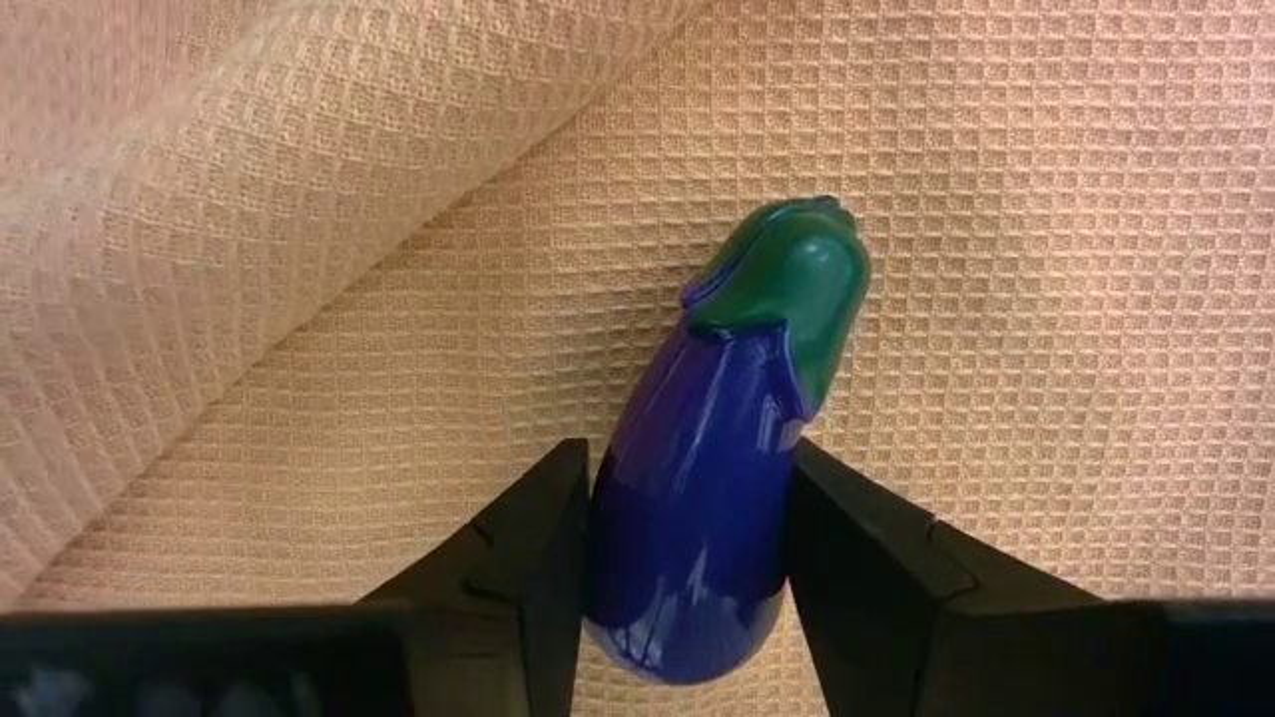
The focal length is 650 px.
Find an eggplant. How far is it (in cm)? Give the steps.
Location: (684, 566)
Edges: (651, 680), (781, 201)
Apparent size = sqrt((781 - 651)^2 + (680 - 201)^2) = 496 px
Real size ≈ 7.0 cm
Distance = focal length * real size / apparent size = 650 * 7.0 / 496 = 9.2 cm
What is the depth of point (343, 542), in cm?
11.8
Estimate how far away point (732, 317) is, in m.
0.09
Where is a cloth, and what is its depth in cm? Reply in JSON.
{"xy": [293, 379], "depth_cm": 11.2}
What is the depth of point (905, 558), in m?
0.07
